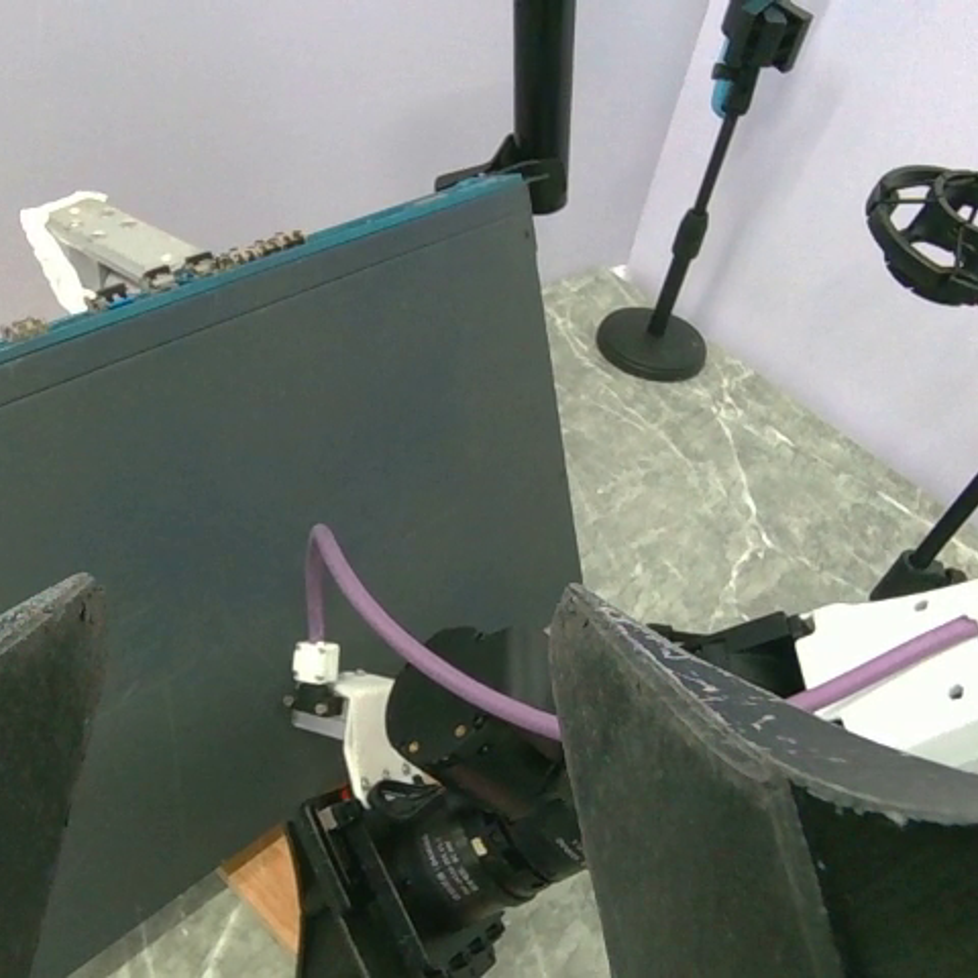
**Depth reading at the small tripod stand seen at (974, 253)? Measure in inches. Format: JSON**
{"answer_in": 16.3}

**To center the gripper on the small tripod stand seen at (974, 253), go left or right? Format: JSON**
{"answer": "right"}

